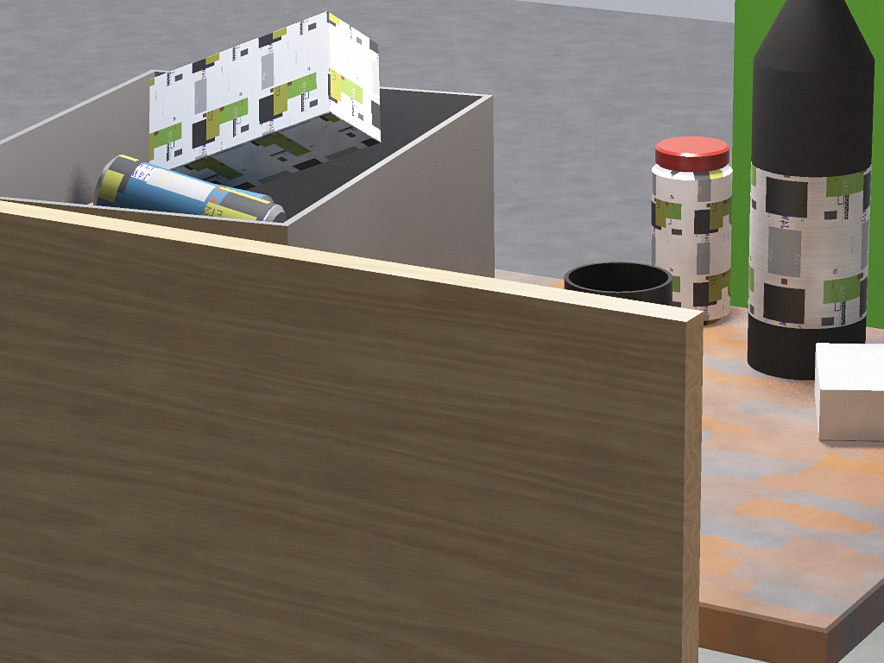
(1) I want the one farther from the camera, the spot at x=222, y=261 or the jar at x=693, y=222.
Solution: The jar at x=693, y=222
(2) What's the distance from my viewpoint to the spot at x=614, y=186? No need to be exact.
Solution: Roughly 559 cm
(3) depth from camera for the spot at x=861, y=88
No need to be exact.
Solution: Roughly 210 cm
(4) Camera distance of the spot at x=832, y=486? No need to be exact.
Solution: Roughly 195 cm
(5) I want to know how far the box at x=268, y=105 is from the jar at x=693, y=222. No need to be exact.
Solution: Roughly 34 cm
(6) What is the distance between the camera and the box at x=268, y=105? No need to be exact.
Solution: Roughly 217 cm
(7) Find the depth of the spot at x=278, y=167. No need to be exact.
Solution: Roughly 221 cm
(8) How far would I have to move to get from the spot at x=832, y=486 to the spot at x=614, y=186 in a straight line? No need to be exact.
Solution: Roughly 366 cm
